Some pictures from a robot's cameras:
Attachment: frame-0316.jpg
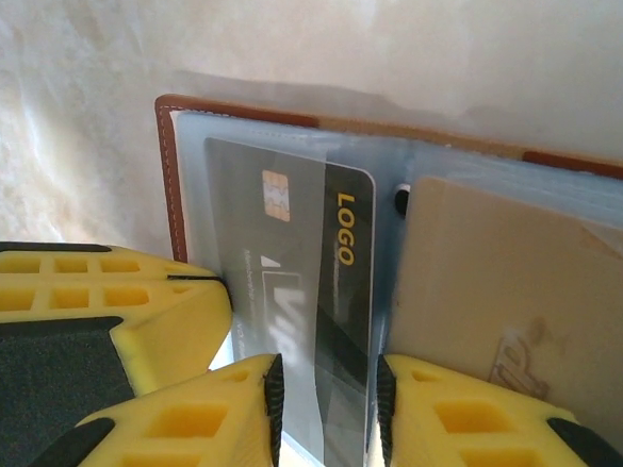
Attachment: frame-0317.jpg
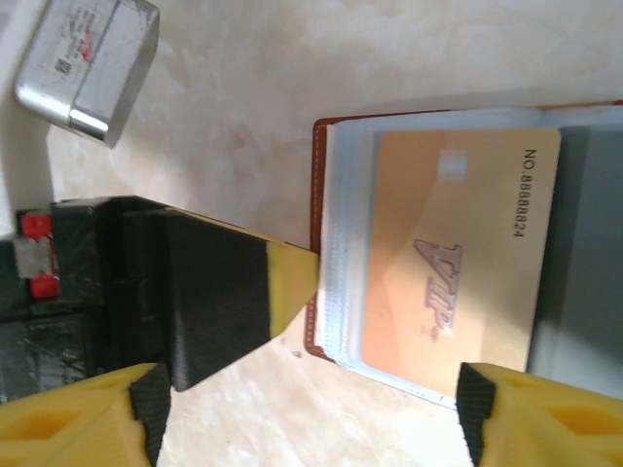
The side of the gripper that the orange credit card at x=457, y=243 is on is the right.
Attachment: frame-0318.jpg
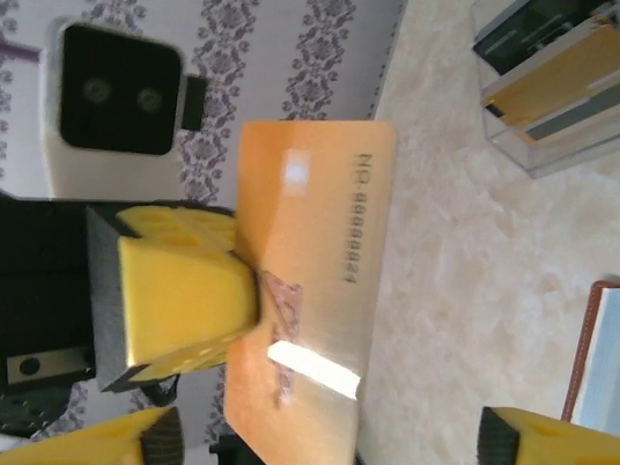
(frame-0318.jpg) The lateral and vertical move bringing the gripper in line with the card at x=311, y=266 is 0 inches to the left and 1 inch up.
